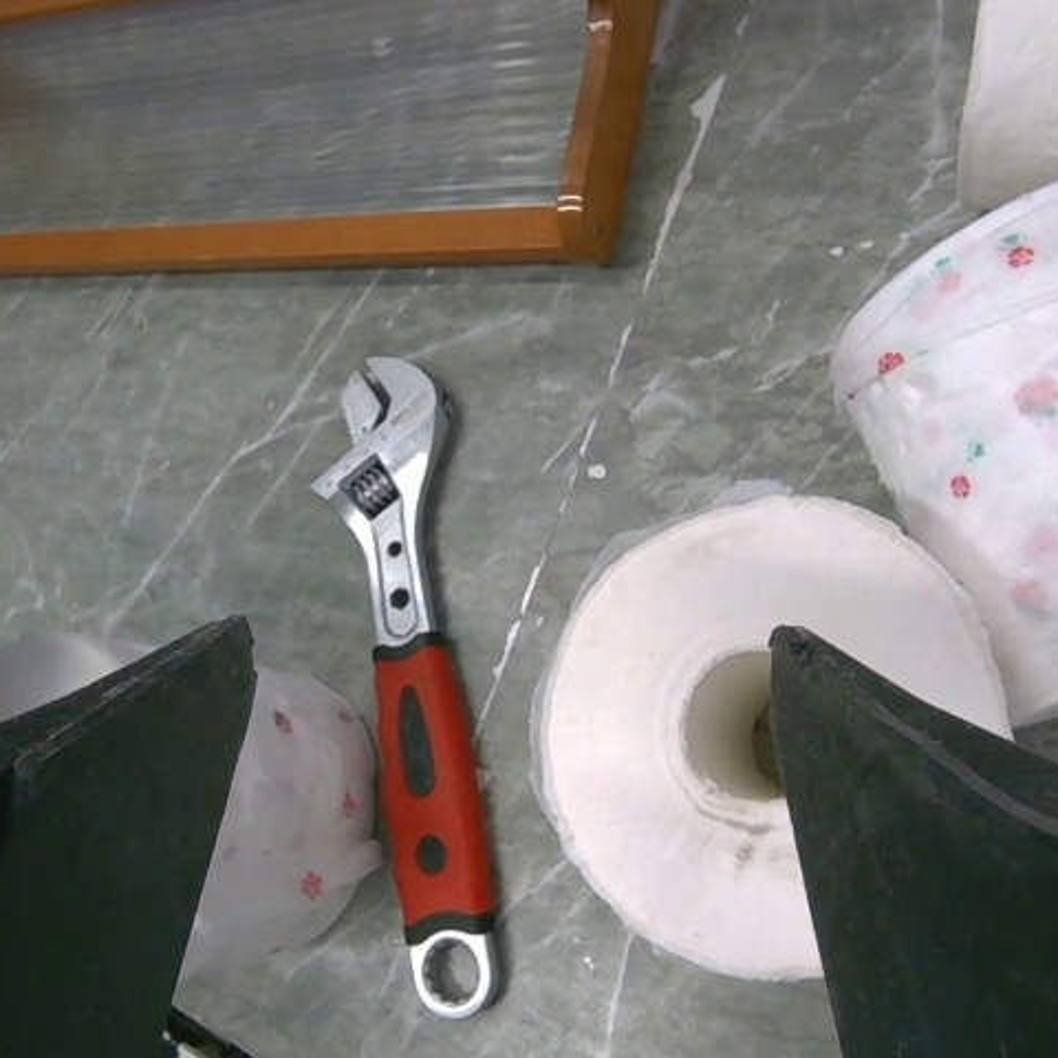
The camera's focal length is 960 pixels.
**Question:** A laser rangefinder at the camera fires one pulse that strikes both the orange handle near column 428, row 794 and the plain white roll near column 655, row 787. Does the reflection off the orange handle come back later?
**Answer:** yes

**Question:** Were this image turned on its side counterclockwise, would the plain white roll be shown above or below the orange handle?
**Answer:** above

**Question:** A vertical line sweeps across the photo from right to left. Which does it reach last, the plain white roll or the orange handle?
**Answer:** the orange handle

